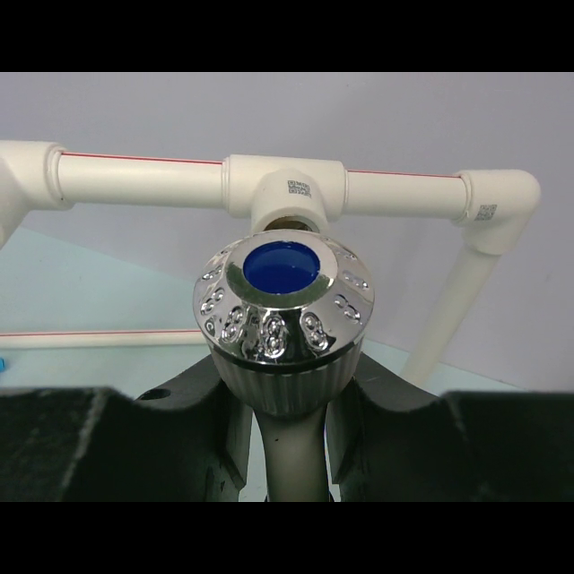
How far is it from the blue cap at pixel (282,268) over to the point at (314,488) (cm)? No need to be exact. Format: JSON {"result_cm": 7}
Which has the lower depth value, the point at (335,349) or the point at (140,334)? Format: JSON {"result": "point at (335,349)"}
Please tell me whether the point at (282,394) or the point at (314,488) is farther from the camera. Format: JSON {"result": "point at (314,488)"}
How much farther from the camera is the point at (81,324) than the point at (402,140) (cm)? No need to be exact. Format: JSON {"result_cm": 20}
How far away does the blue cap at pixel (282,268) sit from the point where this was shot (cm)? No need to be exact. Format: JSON {"result_cm": 8}
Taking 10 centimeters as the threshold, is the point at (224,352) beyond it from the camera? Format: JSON {"result": false}
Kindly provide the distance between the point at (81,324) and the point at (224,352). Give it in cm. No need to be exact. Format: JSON {"result_cm": 62}
